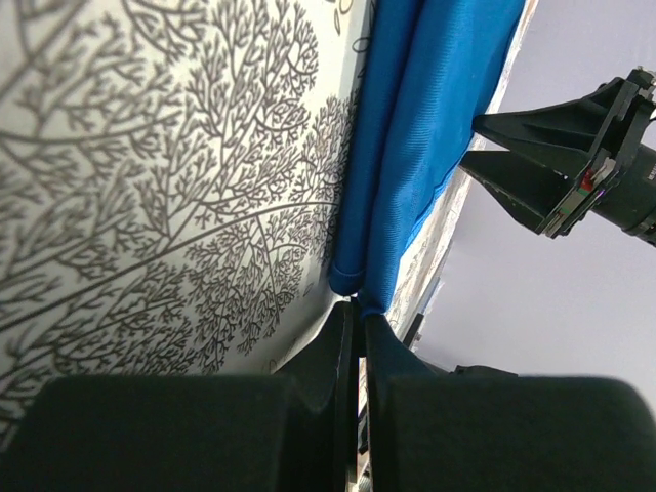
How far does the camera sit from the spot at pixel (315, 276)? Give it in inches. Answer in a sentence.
In camera coordinates, the spot at pixel (315, 276) has a depth of 4.9 inches.
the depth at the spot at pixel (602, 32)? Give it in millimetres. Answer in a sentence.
The estimated depth of the spot at pixel (602, 32) from the camera is 556 millimetres.
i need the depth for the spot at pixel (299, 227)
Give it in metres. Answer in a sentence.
Looking through the camera, the spot at pixel (299, 227) is about 0.100 metres away.
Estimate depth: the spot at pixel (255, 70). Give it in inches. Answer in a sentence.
Measured from the camera, the spot at pixel (255, 70) is 2.5 inches away.
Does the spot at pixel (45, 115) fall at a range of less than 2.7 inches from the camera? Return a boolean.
True
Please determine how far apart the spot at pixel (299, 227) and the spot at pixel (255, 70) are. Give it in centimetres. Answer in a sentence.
A straight line from the spot at pixel (299, 227) to the spot at pixel (255, 70) would be 4.3 centimetres long.
